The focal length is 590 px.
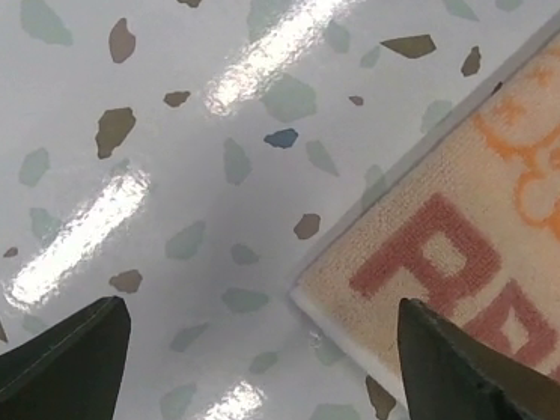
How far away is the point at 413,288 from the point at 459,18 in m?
0.095

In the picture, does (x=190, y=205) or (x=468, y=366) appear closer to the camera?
(x=468, y=366)

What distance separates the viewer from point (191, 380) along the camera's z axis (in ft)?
0.693

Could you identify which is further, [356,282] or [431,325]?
[356,282]

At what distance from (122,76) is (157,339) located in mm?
92

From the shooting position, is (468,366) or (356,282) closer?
(468,366)

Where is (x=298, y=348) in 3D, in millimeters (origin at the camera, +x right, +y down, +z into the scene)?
(7, 50, 211)

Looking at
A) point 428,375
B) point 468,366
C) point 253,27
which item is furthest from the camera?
point 253,27

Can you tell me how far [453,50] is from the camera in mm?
200

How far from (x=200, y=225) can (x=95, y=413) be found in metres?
0.089

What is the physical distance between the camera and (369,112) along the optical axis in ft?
0.662

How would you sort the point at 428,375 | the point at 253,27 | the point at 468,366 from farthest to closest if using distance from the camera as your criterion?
the point at 253,27 → the point at 428,375 → the point at 468,366

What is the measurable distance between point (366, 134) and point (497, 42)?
0.181ft

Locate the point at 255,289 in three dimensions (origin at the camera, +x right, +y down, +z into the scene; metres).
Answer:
(-0.009, 0.028, 0.208)

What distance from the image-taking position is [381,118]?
202mm

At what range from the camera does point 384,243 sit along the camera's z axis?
8.16 inches

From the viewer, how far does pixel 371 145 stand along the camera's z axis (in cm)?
20.3

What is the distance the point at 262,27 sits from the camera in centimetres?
19.6

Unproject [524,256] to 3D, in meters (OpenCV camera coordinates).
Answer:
(0.088, 0.017, 0.209)

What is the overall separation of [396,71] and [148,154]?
0.293ft

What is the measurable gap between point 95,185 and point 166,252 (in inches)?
1.29

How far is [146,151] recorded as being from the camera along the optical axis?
0.200 m

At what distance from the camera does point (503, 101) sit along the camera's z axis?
0.666 ft
